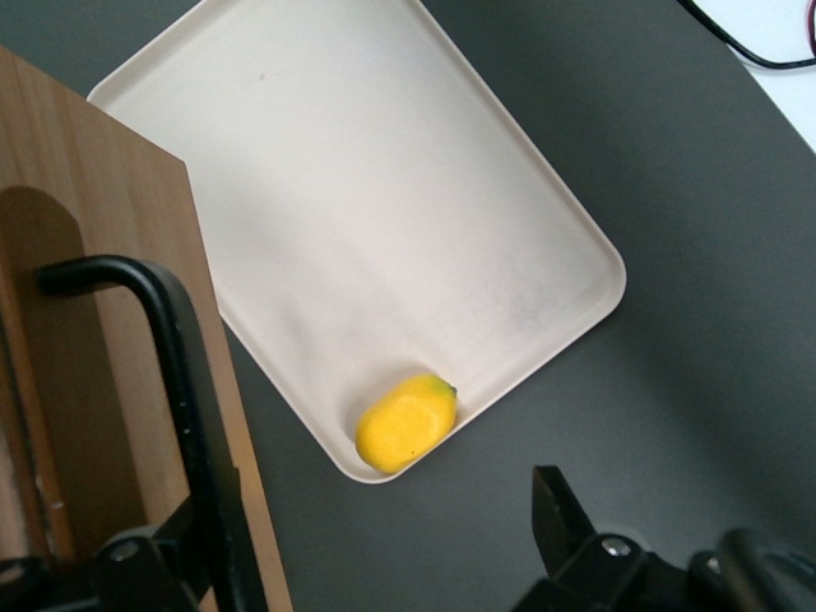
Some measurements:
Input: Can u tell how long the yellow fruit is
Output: 8 centimeters.
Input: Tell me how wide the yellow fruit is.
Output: 5 centimeters.
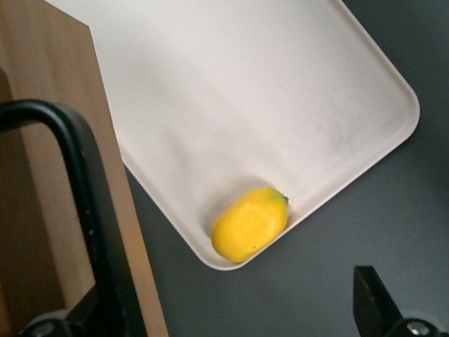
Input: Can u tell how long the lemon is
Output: 8 centimeters.
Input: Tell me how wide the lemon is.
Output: 5 centimeters.
